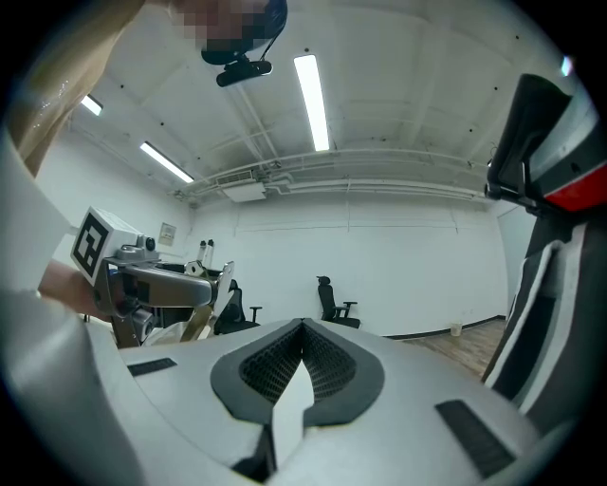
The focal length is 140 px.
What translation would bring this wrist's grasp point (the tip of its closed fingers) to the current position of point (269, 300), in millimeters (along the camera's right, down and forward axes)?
(-686, 1039, 2634)

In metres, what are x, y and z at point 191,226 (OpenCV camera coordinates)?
(-3.546, -0.618, 3.795)

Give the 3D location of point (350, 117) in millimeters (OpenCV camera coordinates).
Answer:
(822, -2301, 1985)

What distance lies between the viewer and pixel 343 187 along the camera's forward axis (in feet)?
8.578

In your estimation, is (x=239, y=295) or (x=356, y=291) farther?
(x=356, y=291)

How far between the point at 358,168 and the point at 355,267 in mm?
2041

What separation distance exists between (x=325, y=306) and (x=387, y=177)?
9.455ft

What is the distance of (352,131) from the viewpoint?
2301 millimetres

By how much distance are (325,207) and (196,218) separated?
151.94 inches

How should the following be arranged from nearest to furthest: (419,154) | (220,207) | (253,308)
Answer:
(253,308) < (419,154) < (220,207)

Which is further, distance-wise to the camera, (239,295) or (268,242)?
(268,242)

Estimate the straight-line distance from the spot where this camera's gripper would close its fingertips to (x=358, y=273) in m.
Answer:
2.700

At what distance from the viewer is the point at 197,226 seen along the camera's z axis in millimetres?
3694

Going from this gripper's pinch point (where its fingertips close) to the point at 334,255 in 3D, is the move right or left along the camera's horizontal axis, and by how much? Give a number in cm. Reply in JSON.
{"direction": "right", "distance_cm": 58.5}

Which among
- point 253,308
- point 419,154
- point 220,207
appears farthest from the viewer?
point 220,207

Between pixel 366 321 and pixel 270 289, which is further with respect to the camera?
pixel 270 289

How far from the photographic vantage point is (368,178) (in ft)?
8.226

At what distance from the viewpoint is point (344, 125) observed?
7.177ft

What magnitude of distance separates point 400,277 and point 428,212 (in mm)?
1642

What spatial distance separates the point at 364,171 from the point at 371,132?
82.0 centimetres

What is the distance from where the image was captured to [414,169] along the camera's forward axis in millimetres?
2503

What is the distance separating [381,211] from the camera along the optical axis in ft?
9.072

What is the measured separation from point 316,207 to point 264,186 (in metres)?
1.189

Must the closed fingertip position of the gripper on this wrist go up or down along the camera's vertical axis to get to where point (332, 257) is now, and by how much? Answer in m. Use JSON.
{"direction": "down", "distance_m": 0.172}

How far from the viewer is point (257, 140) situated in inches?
88.87

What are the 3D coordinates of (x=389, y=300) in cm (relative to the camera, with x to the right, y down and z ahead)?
(157.1, 100.5, 233.8)

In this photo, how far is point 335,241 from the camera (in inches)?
110.02
